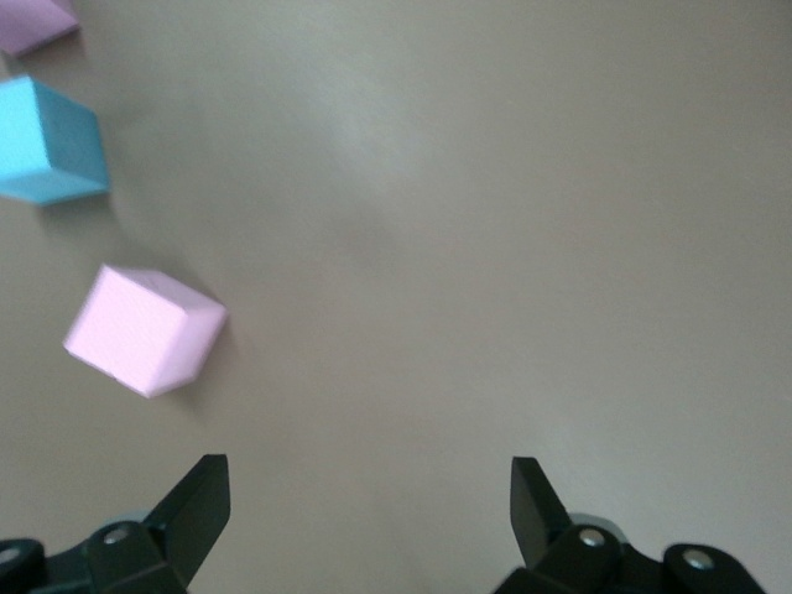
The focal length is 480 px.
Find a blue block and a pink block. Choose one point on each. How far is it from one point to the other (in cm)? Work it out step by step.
Blue block: pixel (51, 142), depth: about 31.3 cm
Pink block: pixel (144, 328), depth: about 30.1 cm
Gap in the image plane: about 14.0 cm
Depth gap = 31.3 - 30.1 = 1.2 cm
Straight-line distance = sqrt(gap in the image plane^2 + depth gap^2) = sqrt(14.0^2 + 1.2^2) = 14.1 cm
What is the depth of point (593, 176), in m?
0.345
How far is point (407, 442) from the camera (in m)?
0.355
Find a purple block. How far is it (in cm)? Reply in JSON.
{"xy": [31, 24], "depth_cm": 35.0}
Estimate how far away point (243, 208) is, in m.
0.360
